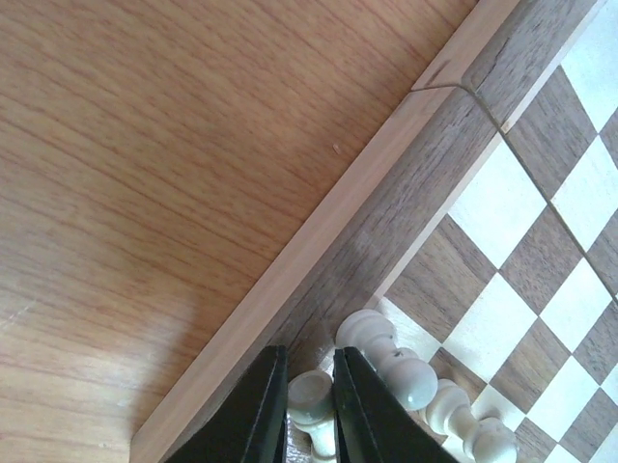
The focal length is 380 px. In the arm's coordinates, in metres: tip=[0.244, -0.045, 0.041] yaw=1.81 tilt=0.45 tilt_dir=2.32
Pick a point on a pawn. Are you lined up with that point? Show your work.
Pawn: pixel (408, 376)
Going straight down, the gripper lands at: (311, 370)
Gap right in the image: about 0.015 m
Gap up in the image: about 0.006 m
Image right, in the arm's axes = (cos(yaw), sin(yaw)) = (cos(1.81), sin(1.81)) = (-0.237, 0.972)
Image up, in the arm's axes = (-sin(yaw), cos(yaw)) = (-0.972, -0.237)
Move = gap right * image right + gap up * image up = 0.015 * (-0.237, 0.972) + 0.006 * (-0.972, -0.237) = (-0.009, 0.013) m
Goal = tip + move = (0.244, -0.045) + (-0.009, 0.013) = (0.235, -0.032) m
Length of the move = sqrt((-0.009)^2 + 0.013^2) = 0.016 m
Lined up (within 0.02 m)? 0.016 < 0.02, so yes
